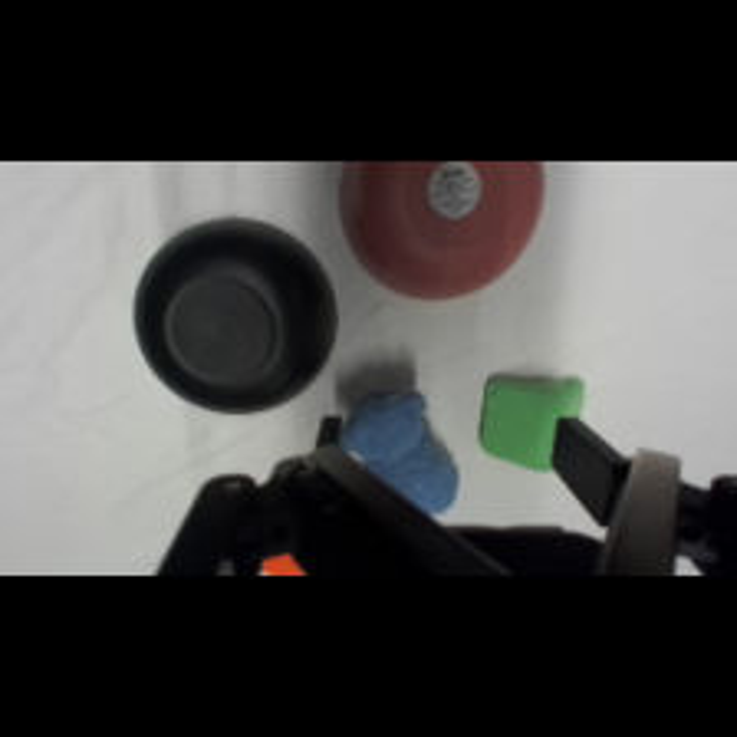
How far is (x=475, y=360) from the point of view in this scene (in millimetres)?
389

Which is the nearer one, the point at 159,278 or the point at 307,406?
the point at 159,278

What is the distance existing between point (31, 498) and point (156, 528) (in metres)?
0.12

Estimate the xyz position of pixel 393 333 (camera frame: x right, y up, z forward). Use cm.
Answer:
(2.2, 3.8, 37.6)

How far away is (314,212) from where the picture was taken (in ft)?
1.13

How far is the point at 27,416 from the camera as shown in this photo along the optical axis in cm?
36.9

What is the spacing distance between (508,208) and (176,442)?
37.2 centimetres

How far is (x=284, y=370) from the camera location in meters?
0.33

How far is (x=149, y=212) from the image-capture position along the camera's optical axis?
333 mm

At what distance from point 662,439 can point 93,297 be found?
1.898ft

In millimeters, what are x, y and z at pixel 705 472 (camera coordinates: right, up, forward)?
(374, -110, 443)

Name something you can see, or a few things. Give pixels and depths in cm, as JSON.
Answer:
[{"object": "black bowl", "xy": [235, 314], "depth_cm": 30.3}, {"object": "green triangle", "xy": [528, 419], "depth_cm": 36.6}, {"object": "red bowl", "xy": [442, 222], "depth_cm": 33.3}]

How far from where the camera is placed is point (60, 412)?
371 millimetres

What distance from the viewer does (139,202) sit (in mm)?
331

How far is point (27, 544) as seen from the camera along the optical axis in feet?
1.32

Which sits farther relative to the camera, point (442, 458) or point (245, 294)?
point (442, 458)

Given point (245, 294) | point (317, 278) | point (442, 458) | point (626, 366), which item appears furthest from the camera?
point (626, 366)

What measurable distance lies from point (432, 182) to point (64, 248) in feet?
1.03
